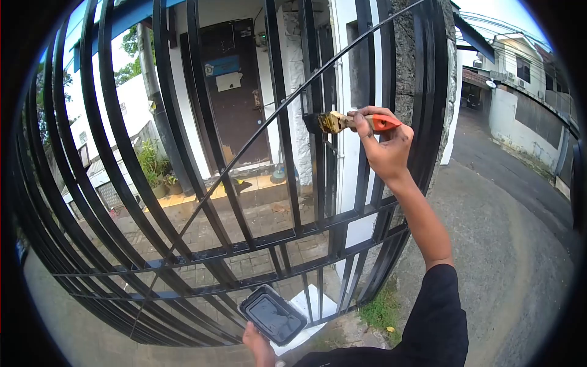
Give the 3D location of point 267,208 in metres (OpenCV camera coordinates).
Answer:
(-0.440, 0.294, 2.649)

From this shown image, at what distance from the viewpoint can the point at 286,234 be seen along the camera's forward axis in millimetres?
524

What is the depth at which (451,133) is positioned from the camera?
312.2 centimetres

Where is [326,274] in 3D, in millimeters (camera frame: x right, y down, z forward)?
(274, 840, 1667)

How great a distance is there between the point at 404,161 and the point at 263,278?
62.7 centimetres

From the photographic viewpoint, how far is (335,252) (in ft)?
2.09

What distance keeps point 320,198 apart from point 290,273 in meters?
0.32

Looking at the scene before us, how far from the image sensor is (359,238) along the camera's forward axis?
0.78 meters

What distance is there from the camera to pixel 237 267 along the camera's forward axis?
1807 mm

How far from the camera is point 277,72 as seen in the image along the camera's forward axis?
6.260 feet

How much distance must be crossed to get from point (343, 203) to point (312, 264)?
26.19 inches

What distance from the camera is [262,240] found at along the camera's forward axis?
20.06 inches

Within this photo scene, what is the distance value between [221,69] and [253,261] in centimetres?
243.0

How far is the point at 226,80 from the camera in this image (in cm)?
212.9

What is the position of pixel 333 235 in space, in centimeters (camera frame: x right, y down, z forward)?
(11.8, 16.2, 61.4)

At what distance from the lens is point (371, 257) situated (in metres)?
1.05
